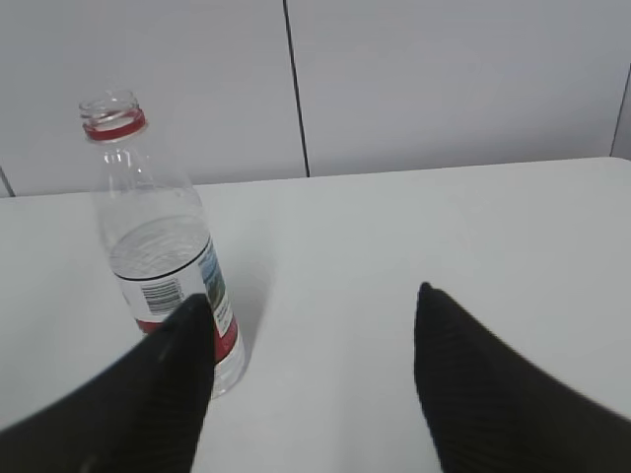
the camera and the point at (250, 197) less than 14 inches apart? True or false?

false

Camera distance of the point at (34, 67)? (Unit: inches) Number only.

22.7

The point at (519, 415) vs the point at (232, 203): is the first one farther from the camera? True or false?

false

